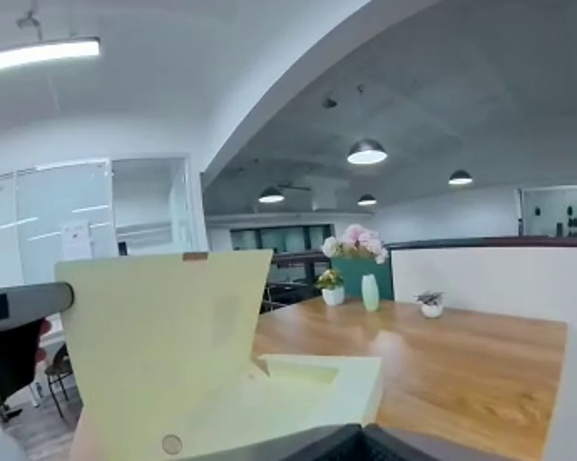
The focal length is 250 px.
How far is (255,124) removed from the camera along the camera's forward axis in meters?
2.321

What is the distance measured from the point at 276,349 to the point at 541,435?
582 millimetres

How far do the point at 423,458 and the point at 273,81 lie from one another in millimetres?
2047

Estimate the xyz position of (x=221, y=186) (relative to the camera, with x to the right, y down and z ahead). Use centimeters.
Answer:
(-148.0, -99.3, 595.4)

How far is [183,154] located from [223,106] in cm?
88.0

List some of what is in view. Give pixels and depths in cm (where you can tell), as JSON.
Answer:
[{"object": "tray", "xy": [311, 373], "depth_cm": 33.9}, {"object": "raised cover", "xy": [161, 349]}]

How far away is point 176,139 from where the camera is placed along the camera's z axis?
128.06 inches

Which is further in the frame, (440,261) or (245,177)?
(245,177)

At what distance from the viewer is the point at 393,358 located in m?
0.431

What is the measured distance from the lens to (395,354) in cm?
44.3

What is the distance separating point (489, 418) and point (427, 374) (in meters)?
0.148

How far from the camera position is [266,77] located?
1858 millimetres

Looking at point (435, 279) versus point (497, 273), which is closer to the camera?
point (497, 273)

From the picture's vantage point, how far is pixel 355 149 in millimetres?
3196

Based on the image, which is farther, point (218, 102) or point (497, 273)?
point (218, 102)

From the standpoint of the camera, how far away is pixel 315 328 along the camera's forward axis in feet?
2.377

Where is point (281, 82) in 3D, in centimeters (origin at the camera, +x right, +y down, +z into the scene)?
(-8.6, -100.7, 174.2)

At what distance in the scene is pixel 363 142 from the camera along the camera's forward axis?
314.9 cm
